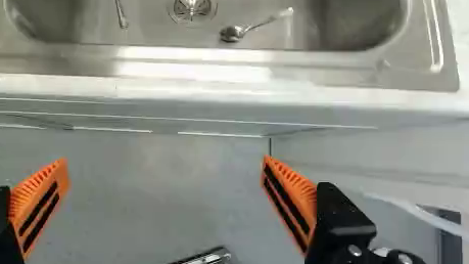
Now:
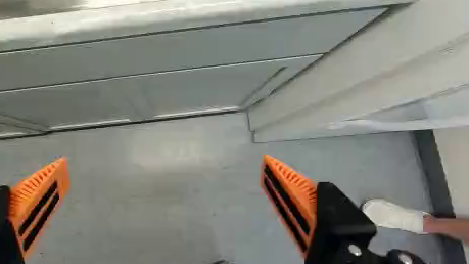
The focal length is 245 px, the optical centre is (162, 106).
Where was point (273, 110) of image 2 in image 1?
[302, 151]
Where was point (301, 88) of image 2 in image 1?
[342, 146]
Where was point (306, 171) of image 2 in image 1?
hidden
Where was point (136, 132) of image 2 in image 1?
[155, 141]
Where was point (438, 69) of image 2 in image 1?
out of view
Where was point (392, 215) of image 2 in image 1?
out of view
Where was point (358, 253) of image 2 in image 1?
on the gripper
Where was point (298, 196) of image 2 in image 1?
on the gripper
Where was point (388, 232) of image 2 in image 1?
out of view
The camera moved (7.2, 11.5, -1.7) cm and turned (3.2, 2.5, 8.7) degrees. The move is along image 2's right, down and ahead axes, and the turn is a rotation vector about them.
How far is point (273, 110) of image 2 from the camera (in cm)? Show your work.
In image 1: (302, 151)
Lens distortion: small
With the camera's turn undone = (302, 151) rotated by (-3.2, -2.5, -8.7) degrees = (295, 143)
Shift in y = 143 − 110 = 33 px
Pixels from centre = 143 − 106 = 37 px
Depth = (focal length × move down − pixels from centre × move ahead) ÷ shift = (245 × 11.5 − 37 × (-1.7)) ÷ 33 = (2817.5 − (-62.9)) ÷ 33 = 2880.4 ÷ 33 = 87.3 cm
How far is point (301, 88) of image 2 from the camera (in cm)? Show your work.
In image 1: (342, 146)
Lens distortion: small
With the camera's turn undone = (342, 146) rotated by (-3.2, -2.5, -8.7) degrees = (332, 132)
Shift in y = 132 − 88 = 44 px
Pixels from centre = 132 − 106 = 26 px
Depth = (focal length × move down − pixels from centre × move ahead) ÷ shift = (245 × 11.5 − 26 × (-1.7)) ÷ 44 = (2817.5 − (-44.2)) ÷ 44 = 2861.7 ÷ 44 = 65.0 cm
